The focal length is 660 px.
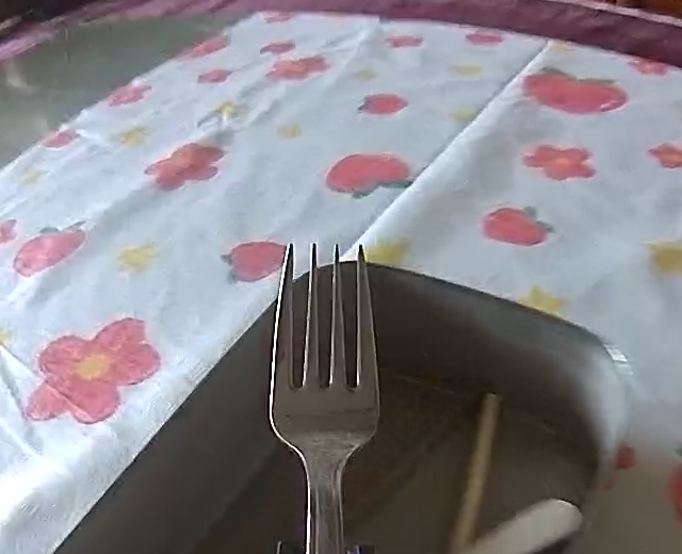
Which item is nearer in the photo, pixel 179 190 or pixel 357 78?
pixel 179 190

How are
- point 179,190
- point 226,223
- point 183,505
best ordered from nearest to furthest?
point 183,505 < point 226,223 < point 179,190

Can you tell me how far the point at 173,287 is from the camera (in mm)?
329

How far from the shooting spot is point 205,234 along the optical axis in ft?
1.184

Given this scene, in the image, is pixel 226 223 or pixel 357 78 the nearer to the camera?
pixel 226 223

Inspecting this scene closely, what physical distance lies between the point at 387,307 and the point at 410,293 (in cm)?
1.2

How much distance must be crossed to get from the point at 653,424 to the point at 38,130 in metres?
0.537

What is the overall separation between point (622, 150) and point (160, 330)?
11.82 inches

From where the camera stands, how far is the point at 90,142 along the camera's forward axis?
1.623 ft

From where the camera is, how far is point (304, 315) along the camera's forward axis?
0.577 ft

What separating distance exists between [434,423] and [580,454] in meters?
0.056

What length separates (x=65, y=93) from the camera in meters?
0.609

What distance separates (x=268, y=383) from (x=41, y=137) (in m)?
0.417

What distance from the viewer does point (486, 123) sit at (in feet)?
1.407

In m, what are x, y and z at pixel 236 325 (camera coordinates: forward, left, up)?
(0.299, 0.048, -0.022)

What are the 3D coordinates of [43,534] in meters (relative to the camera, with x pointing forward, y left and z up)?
(0.220, 0.116, -0.095)

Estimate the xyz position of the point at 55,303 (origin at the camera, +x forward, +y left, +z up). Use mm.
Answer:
(333, 154, -10)

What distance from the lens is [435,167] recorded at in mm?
388

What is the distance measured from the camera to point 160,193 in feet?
1.336

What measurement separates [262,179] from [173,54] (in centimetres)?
31.8

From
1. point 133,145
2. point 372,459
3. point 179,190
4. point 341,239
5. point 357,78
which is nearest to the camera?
point 372,459

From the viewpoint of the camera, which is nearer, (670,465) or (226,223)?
(670,465)

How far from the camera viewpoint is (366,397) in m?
0.155
